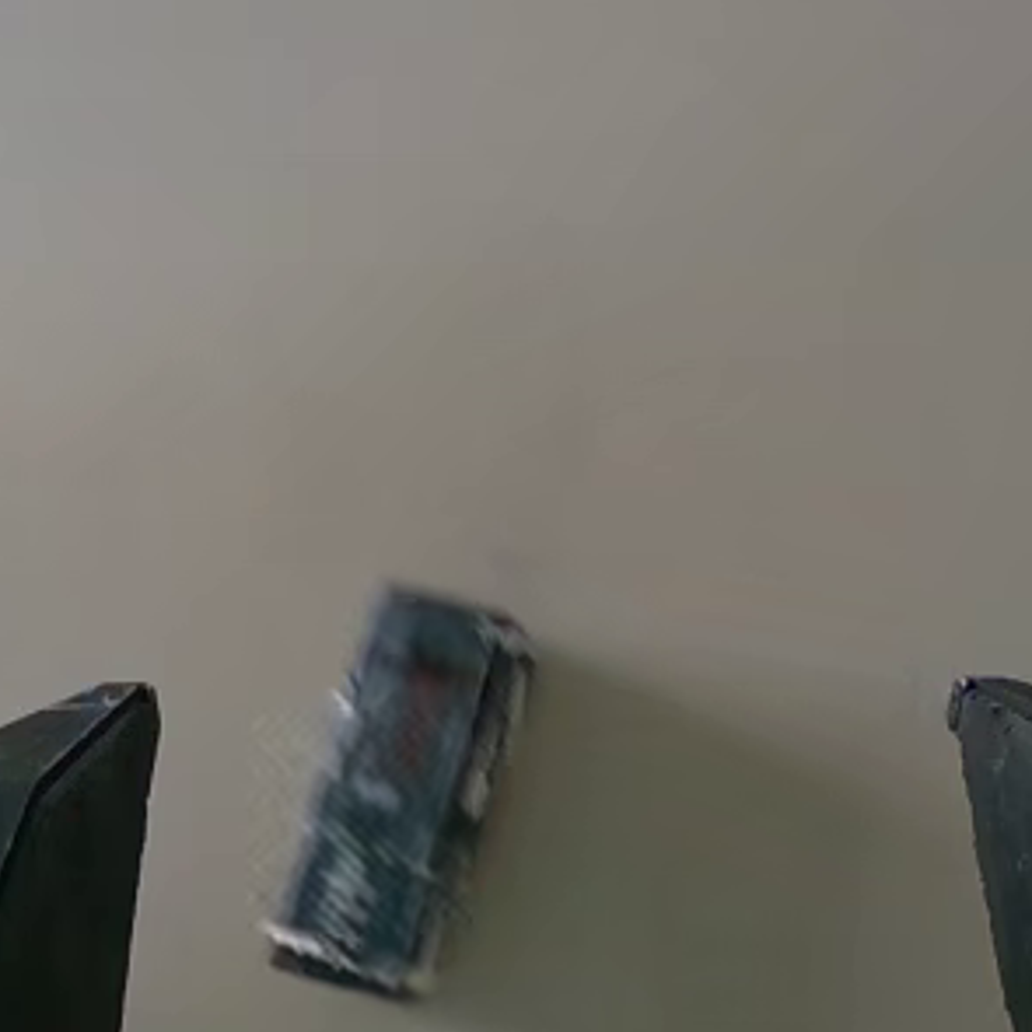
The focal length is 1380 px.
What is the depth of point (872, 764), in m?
0.147
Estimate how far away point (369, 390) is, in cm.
17.2
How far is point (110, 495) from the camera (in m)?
0.178
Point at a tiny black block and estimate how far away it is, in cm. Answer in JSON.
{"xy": [400, 788], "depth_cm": 14.9}
